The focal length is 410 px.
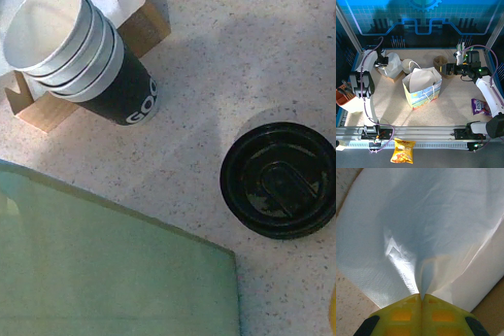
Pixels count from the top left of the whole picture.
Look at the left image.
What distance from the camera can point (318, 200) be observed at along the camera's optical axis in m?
0.313

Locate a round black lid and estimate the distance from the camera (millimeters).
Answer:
[282,179], 334 millimeters

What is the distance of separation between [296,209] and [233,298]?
0.280 ft

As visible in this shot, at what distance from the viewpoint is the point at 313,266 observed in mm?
327

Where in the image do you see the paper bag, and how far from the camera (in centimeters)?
(110,288), 18.4 centimeters

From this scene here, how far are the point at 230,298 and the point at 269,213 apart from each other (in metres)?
0.073

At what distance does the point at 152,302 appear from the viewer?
21.6cm

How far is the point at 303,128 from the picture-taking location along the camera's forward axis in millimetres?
323

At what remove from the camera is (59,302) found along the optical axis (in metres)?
0.151

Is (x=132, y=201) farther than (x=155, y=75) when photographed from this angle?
No

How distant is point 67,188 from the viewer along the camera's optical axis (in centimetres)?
17.1

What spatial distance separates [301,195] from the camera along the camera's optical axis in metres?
0.324

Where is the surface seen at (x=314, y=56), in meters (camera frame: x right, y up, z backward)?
(0.135, 0.104, -0.380)

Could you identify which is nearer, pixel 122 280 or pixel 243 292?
pixel 122 280

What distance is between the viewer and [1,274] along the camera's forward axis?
0.127m

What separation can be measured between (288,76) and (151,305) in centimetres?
26.4

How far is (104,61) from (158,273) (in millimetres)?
196

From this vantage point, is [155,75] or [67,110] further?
[67,110]

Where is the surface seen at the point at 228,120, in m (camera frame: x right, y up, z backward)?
(0.058, 0.047, -0.401)
